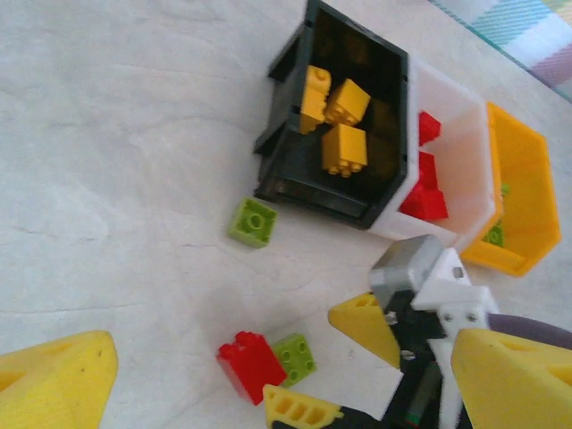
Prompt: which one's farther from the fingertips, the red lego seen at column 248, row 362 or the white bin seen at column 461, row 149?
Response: The white bin.

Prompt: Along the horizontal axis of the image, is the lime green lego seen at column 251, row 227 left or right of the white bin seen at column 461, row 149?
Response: Left.

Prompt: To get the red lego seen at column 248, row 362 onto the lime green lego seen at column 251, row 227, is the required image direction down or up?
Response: Up.

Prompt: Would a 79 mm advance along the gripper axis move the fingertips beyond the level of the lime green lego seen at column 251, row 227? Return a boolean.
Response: False

